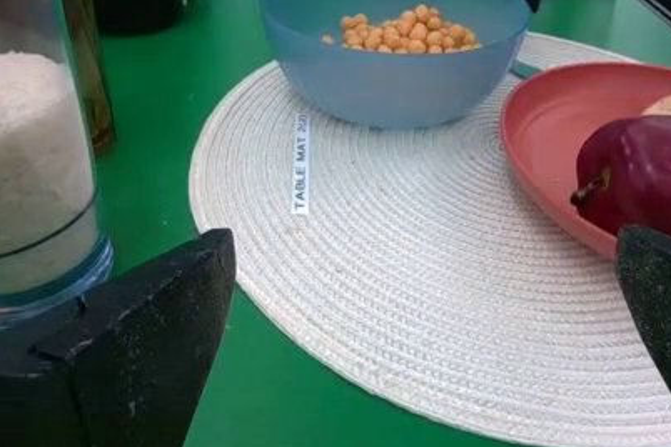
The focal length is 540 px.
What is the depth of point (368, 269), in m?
0.254
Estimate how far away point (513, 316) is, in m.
0.236
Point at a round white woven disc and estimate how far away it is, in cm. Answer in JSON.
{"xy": [426, 284], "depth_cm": 24.9}
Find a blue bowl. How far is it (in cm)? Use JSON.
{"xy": [378, 89], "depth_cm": 30.3}
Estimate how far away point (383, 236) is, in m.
0.272
